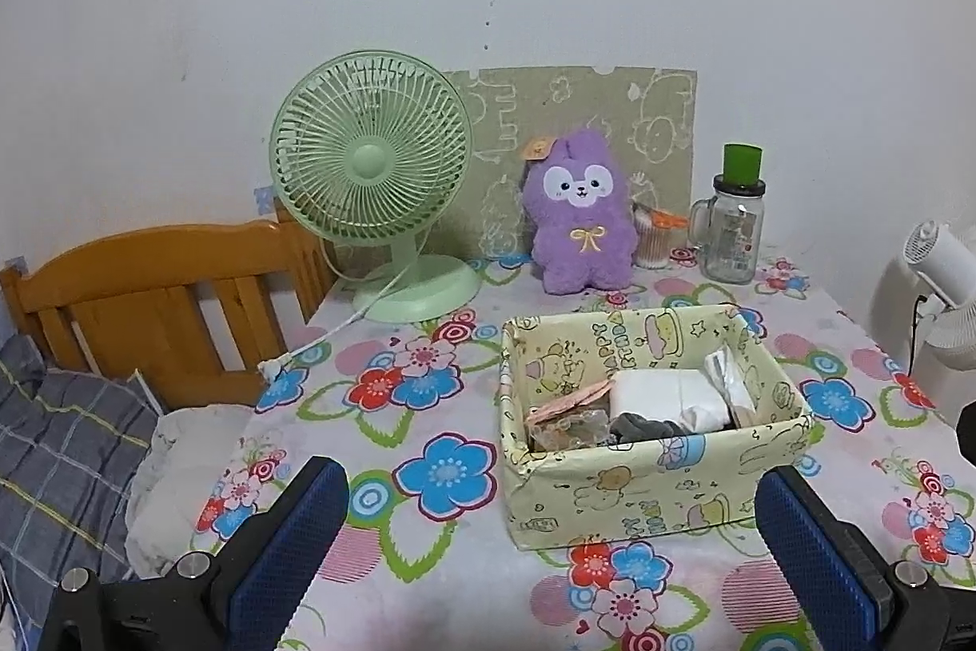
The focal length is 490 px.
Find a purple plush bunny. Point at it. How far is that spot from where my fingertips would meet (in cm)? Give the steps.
Where the fingertips would meet: pixel (547, 449), depth ~ 13.1 cm
Purple plush bunny: pixel (575, 200), depth ~ 60.7 cm
Forward = object depth - fingertip depth = 60.7 - 13.1 = 47.6 cm
Right of the fingertips ~ 3.5 cm
Down from the fingertips ~ -18.7 cm
Distance = sqrt(forward**2 + right**2 + down**2) = sqrt(47.6**2 + 3.5**2 + (-18.7)**2) = 51.3 cm
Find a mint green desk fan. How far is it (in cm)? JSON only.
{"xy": [372, 138], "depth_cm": 43.3}
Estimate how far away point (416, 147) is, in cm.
45.3
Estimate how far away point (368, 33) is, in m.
0.56
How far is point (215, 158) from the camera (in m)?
0.61
